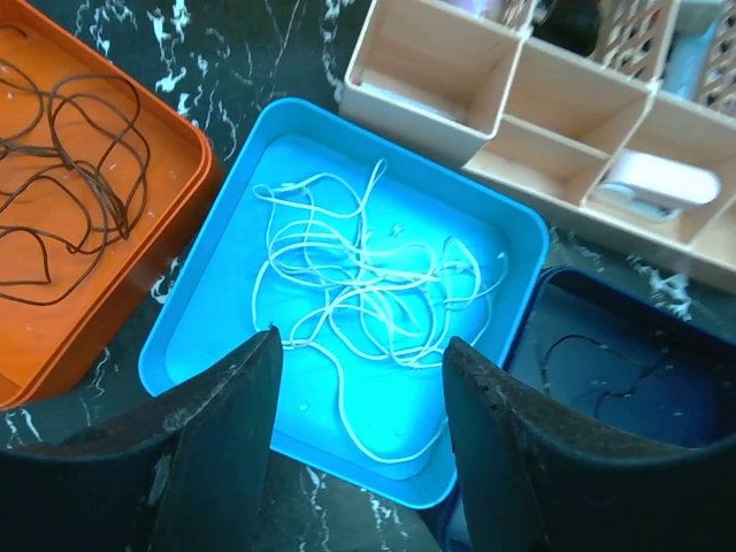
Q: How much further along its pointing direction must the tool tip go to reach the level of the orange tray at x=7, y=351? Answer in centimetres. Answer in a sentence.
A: The axial distance from the jaws to the orange tray at x=7, y=351 is 7.6 centimetres.
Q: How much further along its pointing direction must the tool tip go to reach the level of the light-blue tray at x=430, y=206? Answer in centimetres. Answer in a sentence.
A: The axial distance from the jaws to the light-blue tray at x=430, y=206 is 17.6 centimetres.
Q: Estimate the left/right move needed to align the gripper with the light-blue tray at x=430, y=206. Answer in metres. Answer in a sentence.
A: The arm's lateral step to align the jaws with the light-blue tray at x=430, y=206 is 0.047 metres right.
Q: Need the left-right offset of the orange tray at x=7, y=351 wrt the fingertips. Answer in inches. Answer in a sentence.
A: The TCP must translate sideways to align with the orange tray at x=7, y=351, by 8.5 inches left.
